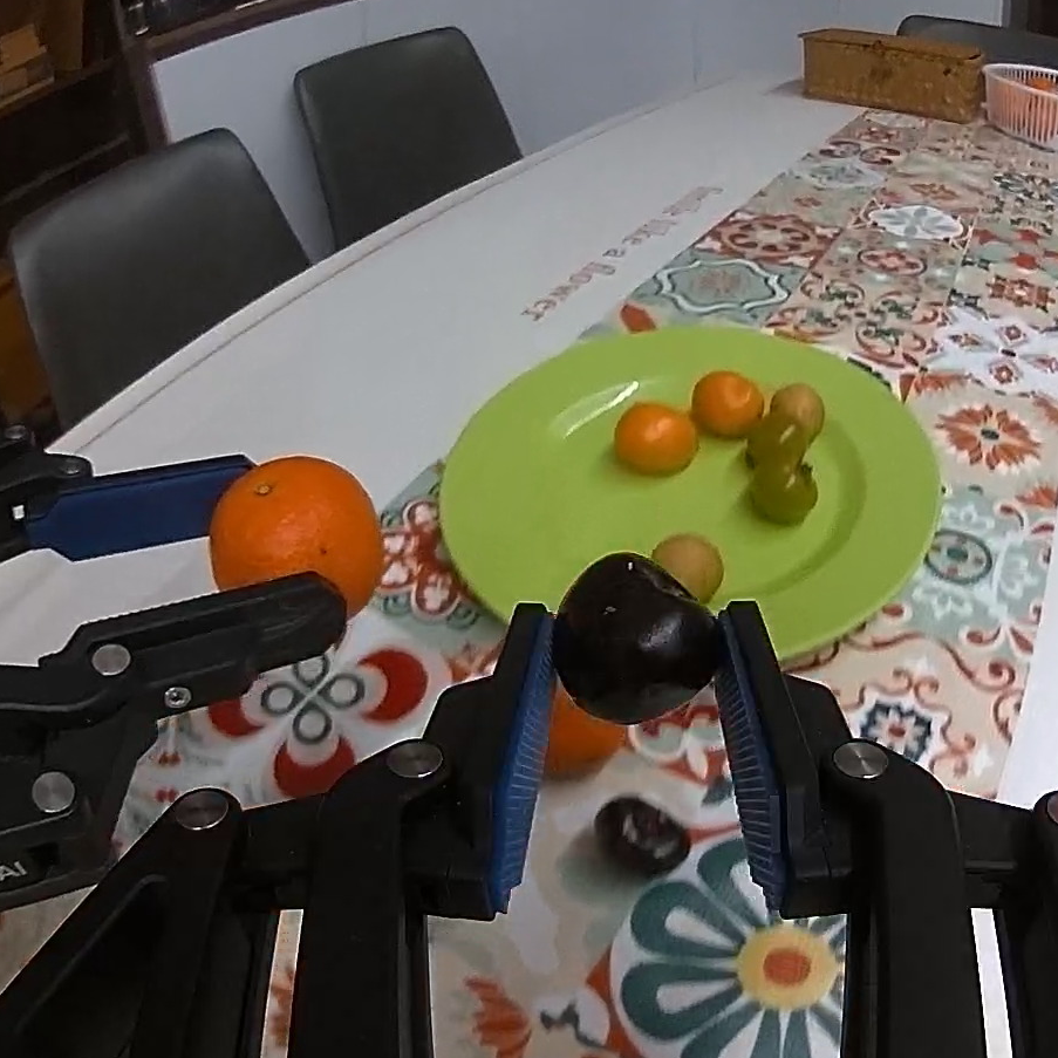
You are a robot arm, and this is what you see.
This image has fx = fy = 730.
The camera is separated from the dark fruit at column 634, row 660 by 10.5 cm.
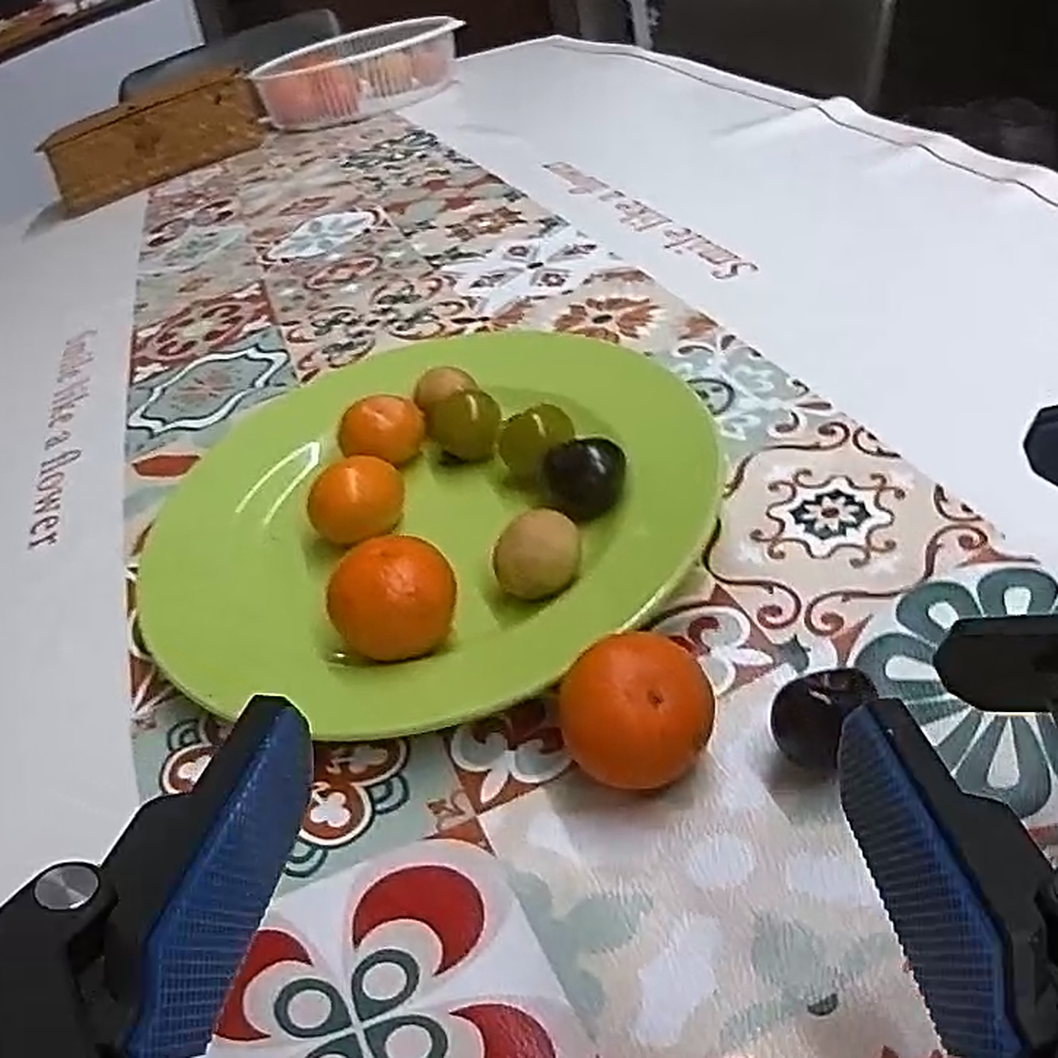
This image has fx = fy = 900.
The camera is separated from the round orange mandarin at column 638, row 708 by 21.1 cm.
